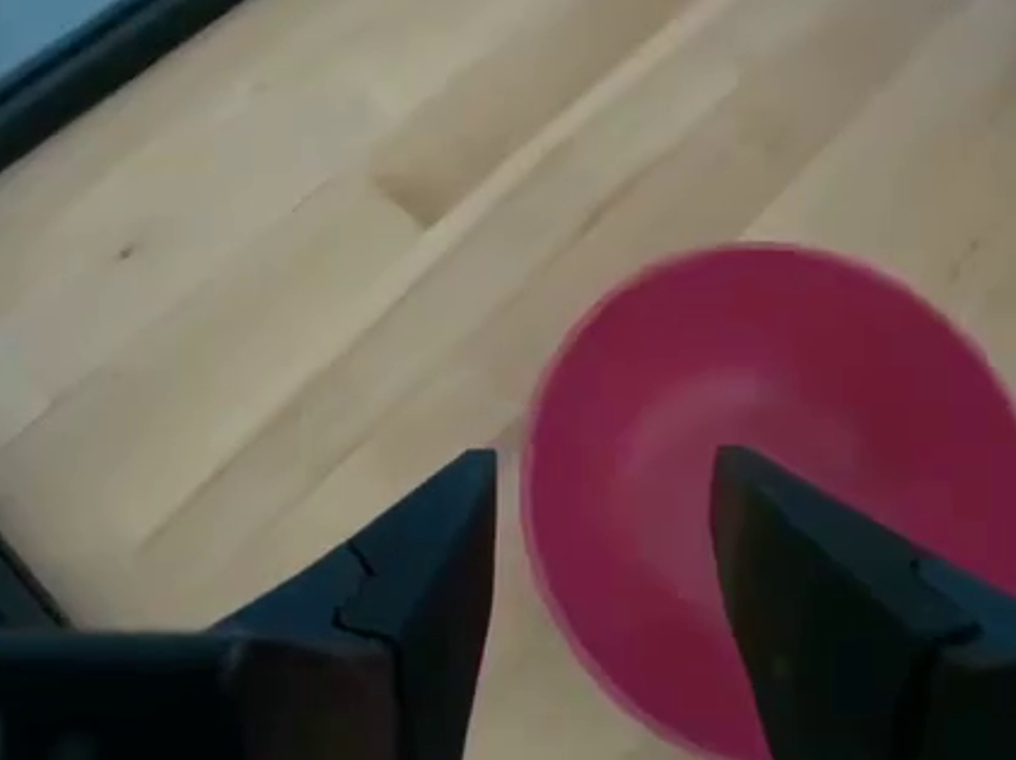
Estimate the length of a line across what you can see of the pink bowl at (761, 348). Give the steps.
Physical size ≈ 15.0 cm
Edge pixels: (553, 615), (973, 350)
Size in pixels = √((973 − 553)² + (615 − 350)²) = 497 px
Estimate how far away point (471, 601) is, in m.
0.084
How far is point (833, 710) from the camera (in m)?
0.070
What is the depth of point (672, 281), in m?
0.245
